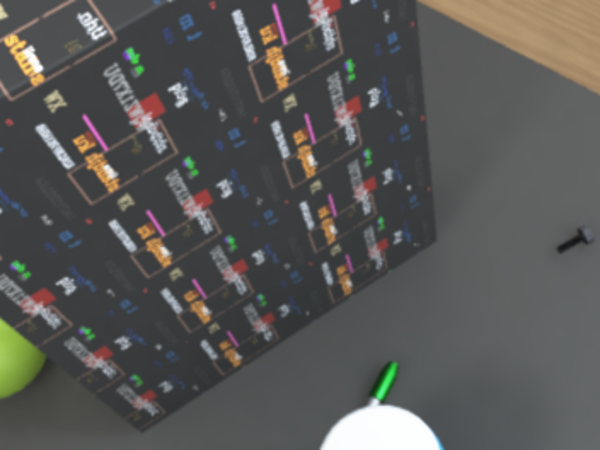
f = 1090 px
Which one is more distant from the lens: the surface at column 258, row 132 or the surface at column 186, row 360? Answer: the surface at column 186, row 360
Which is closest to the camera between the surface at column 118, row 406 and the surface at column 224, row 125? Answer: the surface at column 224, row 125
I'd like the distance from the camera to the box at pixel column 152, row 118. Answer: 0.409 m
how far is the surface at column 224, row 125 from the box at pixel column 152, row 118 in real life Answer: 0.037 m
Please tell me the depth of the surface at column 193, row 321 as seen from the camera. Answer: 0.560 m
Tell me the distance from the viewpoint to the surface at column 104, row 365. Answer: 0.545 m
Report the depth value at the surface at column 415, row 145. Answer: 0.543 m
